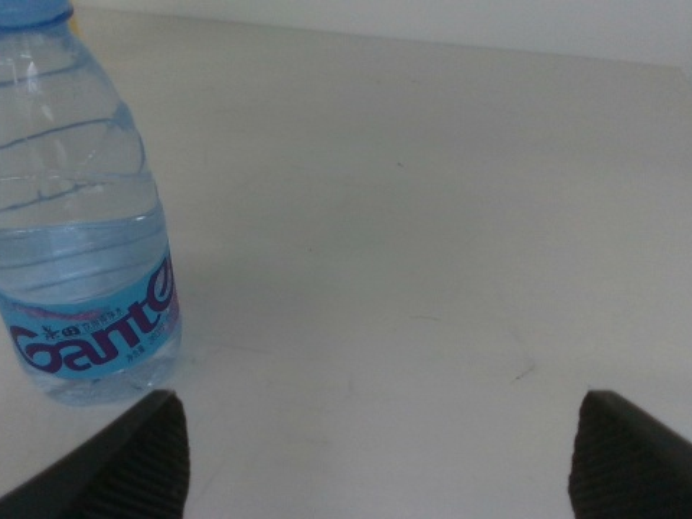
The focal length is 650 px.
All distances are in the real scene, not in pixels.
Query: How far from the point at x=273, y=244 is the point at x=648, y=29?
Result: roughly 41 cm
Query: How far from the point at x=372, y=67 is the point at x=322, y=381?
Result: roughly 33 cm
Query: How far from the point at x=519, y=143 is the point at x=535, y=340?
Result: roughly 19 cm
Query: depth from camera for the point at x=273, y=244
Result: Looks like 35 cm.
